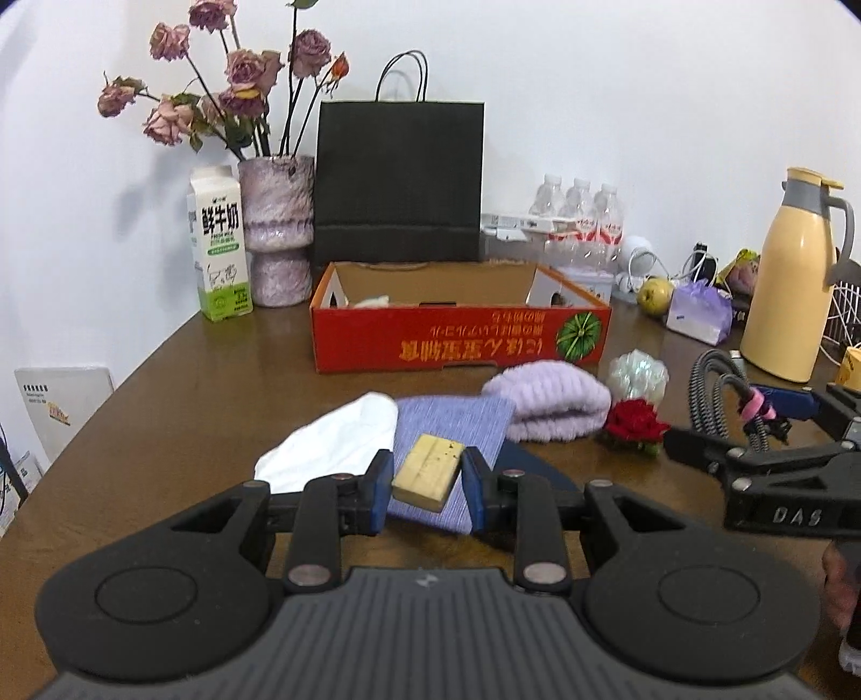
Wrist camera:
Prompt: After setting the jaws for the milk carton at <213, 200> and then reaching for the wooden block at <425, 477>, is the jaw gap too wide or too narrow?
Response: too wide

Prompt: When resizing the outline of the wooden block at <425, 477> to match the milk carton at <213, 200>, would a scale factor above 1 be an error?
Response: no

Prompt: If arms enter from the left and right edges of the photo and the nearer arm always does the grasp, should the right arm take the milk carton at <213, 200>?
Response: no

